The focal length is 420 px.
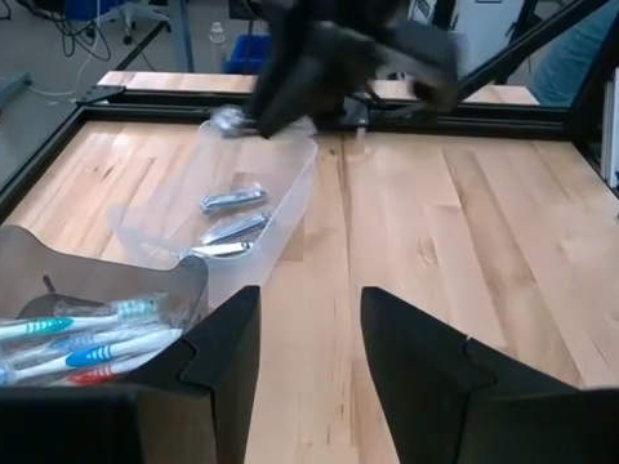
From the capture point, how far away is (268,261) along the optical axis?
0.415 metres

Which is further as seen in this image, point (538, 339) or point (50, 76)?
point (50, 76)

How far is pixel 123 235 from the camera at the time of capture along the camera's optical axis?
43.2cm

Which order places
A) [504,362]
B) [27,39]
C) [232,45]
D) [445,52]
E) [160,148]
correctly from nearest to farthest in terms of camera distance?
[504,362], [445,52], [160,148], [232,45], [27,39]

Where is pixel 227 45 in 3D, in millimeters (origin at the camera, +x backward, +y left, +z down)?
(-2661, 533, -1202)

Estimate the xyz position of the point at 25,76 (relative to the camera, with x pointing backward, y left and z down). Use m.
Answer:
(-2.570, 1.858, -1.017)

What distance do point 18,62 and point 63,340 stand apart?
339.9cm

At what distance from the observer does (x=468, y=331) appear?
36.9 cm

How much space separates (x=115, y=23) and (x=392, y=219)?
12.352ft

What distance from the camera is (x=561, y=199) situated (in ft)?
1.715

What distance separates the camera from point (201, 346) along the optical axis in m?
0.071

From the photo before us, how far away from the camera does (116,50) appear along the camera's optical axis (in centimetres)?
297.8

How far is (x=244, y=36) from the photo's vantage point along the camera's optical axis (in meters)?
2.596

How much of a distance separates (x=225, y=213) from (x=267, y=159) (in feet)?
0.393

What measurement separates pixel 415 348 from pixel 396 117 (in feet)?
1.885

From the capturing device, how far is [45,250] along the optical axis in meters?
0.334

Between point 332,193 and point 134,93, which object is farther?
point 134,93

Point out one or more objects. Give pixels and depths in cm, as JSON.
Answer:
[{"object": "grey tray", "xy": [1, 251], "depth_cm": 31.8}]
